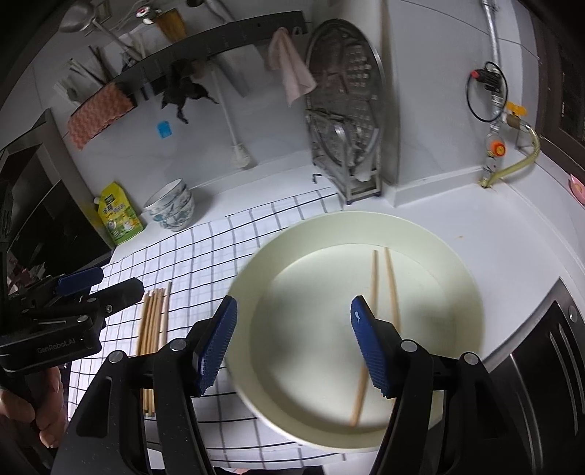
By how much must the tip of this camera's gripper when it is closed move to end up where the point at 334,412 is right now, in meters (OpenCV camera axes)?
(0.042, 0.134, 0.057)

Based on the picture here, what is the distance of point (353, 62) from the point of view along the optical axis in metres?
0.246

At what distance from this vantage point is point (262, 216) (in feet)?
1.458

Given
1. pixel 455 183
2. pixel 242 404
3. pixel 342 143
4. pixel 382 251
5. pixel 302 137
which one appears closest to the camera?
pixel 242 404

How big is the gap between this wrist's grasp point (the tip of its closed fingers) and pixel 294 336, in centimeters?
14.8

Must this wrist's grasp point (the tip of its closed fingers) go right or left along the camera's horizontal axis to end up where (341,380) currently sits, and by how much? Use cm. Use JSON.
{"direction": "right", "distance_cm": 5.1}

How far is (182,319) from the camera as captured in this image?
1.090 feet

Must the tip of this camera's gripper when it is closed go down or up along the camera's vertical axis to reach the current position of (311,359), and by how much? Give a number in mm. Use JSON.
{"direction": "down", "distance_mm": 90}

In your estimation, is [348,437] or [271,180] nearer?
[348,437]

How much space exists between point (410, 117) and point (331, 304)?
1.089 ft

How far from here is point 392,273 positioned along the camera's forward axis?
0.942 ft

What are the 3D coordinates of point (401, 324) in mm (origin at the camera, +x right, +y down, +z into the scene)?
(129, 90, 238)

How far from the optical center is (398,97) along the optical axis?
0.887ft

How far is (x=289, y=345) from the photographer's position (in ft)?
0.829

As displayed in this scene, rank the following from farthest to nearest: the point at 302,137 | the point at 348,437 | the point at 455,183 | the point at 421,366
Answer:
the point at 302,137, the point at 455,183, the point at 348,437, the point at 421,366

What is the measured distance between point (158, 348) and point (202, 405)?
13.3 centimetres

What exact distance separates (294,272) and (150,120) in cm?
50.8

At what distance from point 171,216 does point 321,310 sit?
0.392 metres

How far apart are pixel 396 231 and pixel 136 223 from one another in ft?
2.179

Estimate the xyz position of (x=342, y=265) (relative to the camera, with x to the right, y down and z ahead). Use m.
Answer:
(0.069, 0.024, 0.315)

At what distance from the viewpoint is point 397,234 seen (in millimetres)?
295

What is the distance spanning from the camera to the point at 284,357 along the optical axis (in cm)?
24.3

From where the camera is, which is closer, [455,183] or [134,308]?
[134,308]

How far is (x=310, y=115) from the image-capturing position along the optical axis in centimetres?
47.6

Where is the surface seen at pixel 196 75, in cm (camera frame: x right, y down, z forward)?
(-22.2, -39.8, 36.2)

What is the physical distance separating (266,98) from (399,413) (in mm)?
585

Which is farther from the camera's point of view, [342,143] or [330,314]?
[342,143]
